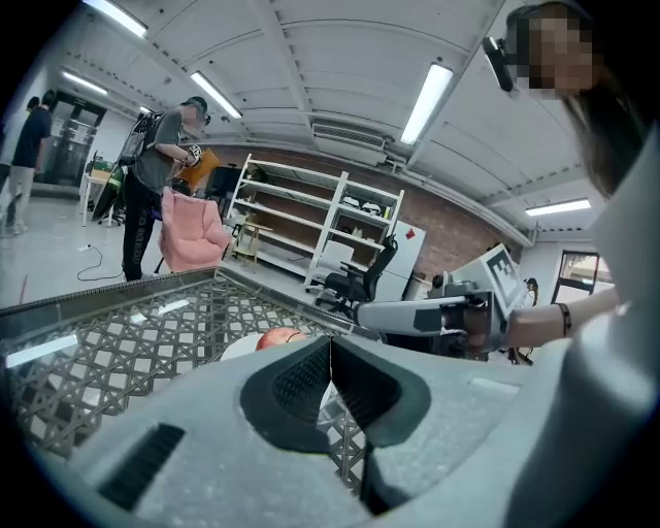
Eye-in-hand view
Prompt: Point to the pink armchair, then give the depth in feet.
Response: 191,232, 4.4 ft

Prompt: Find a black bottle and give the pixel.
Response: The camera can't see the black bottle from here.

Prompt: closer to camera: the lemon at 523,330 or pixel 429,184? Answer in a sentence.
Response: I don't see a lemon.

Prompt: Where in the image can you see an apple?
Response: 279,337

